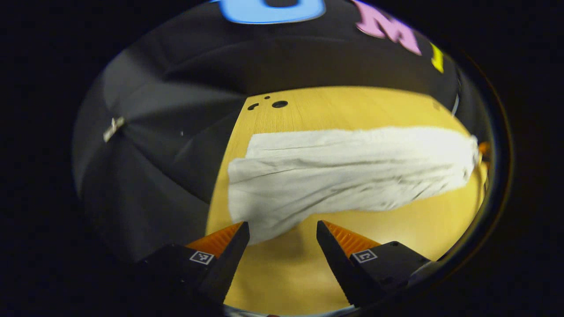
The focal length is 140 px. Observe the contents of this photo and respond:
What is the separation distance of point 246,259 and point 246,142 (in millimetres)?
265

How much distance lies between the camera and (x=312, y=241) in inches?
6.12

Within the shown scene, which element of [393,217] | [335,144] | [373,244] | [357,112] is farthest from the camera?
[357,112]

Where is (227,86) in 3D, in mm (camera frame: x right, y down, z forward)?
(-219, -339, 466)

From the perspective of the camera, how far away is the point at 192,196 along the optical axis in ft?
1.491

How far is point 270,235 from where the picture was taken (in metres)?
0.167

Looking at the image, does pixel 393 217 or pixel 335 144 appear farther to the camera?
pixel 335 144

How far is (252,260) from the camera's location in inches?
5.61

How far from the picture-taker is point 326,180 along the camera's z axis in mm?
209

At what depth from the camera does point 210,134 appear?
54.9 centimetres

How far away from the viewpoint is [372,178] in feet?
0.655

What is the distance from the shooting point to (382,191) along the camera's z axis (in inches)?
7.10

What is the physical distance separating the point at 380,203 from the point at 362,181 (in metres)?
0.052

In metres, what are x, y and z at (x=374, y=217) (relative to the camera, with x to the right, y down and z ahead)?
(0.141, 0.097, 0.162)

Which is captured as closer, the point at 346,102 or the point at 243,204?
the point at 243,204

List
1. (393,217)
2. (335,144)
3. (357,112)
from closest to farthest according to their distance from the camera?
1. (393,217)
2. (335,144)
3. (357,112)

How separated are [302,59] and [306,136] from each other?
1.130 feet

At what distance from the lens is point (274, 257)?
14.5 cm

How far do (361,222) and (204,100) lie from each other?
0.654 metres

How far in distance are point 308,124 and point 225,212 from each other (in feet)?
0.942

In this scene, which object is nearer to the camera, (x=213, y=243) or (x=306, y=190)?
(x=213, y=243)

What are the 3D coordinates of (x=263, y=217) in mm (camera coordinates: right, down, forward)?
(-25, 90, 182)

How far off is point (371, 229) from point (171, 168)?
639 millimetres
